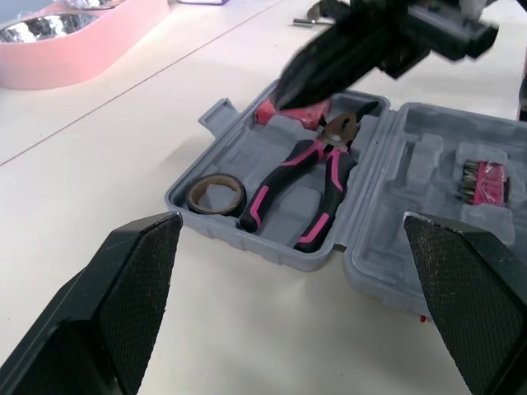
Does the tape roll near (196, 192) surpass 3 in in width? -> no
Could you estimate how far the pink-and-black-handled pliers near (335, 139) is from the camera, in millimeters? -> about 273 mm
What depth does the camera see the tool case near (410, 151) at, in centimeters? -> about 26.2 cm
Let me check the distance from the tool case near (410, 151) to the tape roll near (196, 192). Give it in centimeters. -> about 17.3 cm
